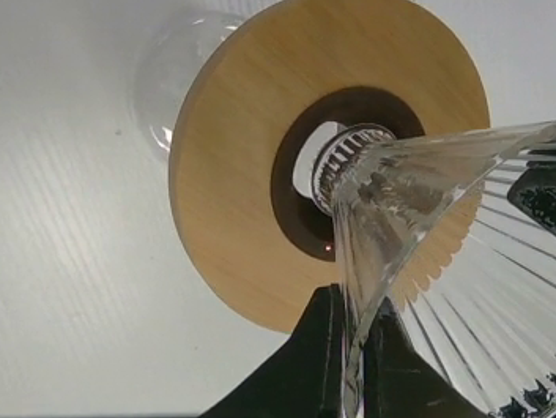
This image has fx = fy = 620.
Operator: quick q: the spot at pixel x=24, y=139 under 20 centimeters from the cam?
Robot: no
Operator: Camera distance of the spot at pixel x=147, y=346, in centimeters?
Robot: 36.4 centimeters
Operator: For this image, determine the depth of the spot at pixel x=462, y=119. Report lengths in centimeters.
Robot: 22.2 centimeters
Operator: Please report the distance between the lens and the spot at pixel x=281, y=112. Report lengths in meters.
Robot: 0.193 meters
